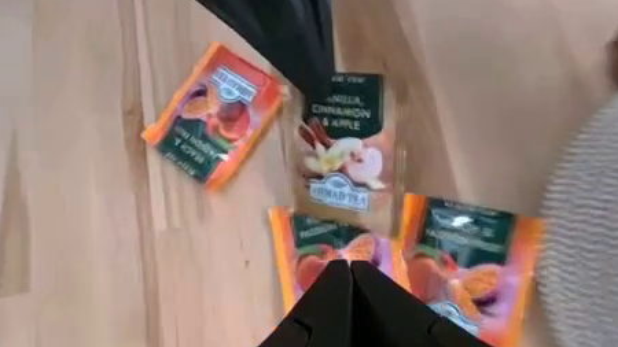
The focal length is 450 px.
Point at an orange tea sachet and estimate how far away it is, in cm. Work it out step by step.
Pixel: (209, 129)
Opposite edges: (179, 166), (254, 66)
Apparent span = sqrt((254 - 179)^2 + (166 - 66)^2) = 125 px
True span ≈ 7.5 cm
Distance from the camera = focal length * true span / apparent span = 450 * 7.5 / 125 = 27.0 cm
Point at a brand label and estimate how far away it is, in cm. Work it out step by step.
Pixel: (334, 191)
Opposite edges: (309, 185), (369, 195)
Apparent span = sqrt((369 - 309)^2 + (195 - 185)^2) = 61 px
True span ≈ 3.3 cm
Distance from the camera = focal length * true span / apparent span = 450 * 3.3 / 61 = 24.3 cm
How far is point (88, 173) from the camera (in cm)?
28.9
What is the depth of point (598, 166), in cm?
20.2
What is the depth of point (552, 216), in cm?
20.4
